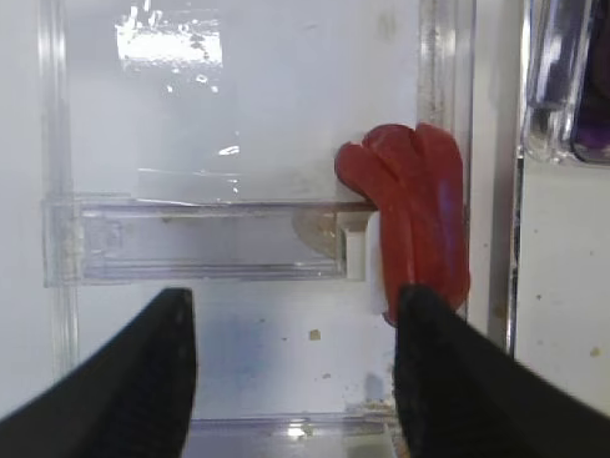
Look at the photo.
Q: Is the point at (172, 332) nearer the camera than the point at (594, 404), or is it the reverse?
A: the point at (172, 332)
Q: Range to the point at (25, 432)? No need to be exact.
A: 7cm
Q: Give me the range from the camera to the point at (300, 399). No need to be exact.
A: 29cm
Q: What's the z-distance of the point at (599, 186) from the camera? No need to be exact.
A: 28cm
